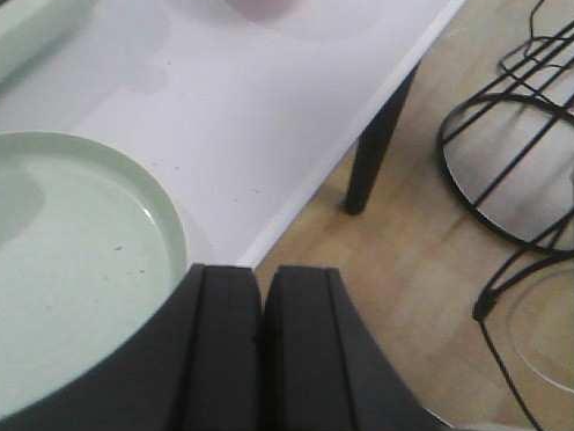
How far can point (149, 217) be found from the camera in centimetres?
34.8

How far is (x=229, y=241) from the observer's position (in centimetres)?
35.4

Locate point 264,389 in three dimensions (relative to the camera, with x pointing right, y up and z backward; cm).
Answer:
(-0.3, -2.5, -8.3)

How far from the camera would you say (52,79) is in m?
0.40

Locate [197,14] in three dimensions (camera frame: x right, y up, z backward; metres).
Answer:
(-0.073, 0.164, -0.454)

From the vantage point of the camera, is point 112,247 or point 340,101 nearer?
point 112,247

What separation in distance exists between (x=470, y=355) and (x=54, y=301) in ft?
3.69

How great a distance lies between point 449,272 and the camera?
4.494ft

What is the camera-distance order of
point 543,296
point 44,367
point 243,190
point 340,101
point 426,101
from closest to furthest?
point 44,367 → point 243,190 → point 340,101 → point 543,296 → point 426,101

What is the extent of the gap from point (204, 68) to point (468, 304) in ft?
3.52

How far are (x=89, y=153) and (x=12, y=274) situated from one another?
0.278ft

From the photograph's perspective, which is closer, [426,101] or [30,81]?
[30,81]

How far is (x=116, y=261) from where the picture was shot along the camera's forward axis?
33.1 centimetres

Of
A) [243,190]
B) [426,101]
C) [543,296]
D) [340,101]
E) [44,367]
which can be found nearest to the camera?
[44,367]

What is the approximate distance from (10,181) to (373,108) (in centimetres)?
25.9

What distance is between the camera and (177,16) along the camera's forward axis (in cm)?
44.9

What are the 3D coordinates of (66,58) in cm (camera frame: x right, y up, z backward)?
(-16.2, 11.5, -40.8)

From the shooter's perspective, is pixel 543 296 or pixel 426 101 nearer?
pixel 543 296

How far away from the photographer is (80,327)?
0.31 m

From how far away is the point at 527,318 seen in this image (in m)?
1.33

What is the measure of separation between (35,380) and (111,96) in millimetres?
198

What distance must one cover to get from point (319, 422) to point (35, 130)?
355 millimetres

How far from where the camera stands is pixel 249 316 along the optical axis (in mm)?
98
